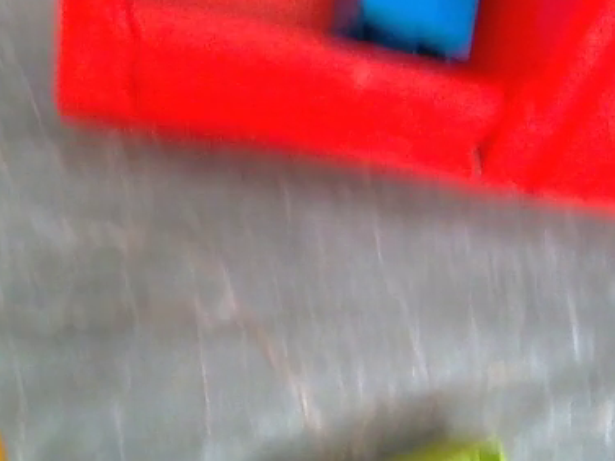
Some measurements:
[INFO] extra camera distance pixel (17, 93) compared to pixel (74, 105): 2.3 cm
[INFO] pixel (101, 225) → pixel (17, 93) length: 4.1 cm
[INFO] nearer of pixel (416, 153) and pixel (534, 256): pixel (416, 153)
